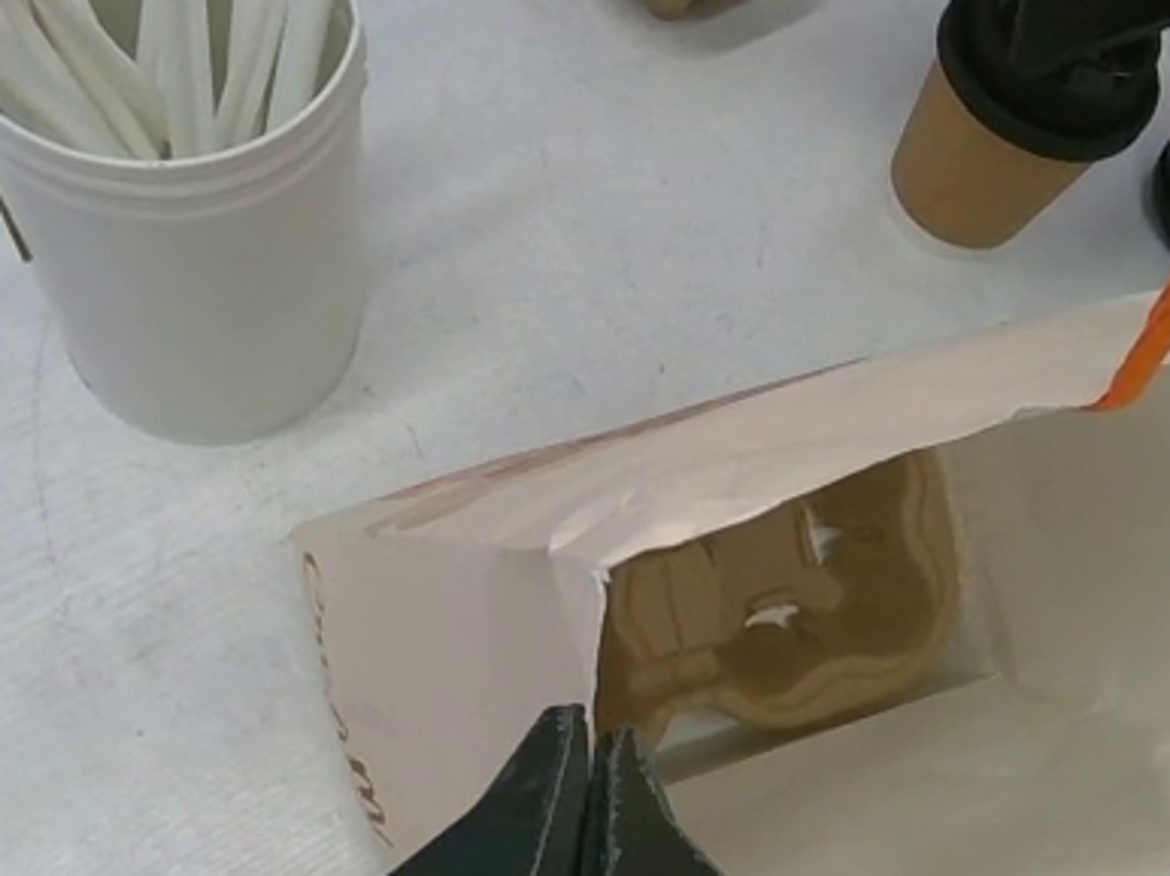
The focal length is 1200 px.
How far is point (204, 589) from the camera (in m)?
0.411
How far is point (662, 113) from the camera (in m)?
0.518
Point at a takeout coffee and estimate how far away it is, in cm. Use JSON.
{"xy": [977, 159], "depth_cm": 46.2}
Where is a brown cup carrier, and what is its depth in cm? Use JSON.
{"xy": [792, 610], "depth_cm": 40.1}
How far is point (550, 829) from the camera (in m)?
0.104
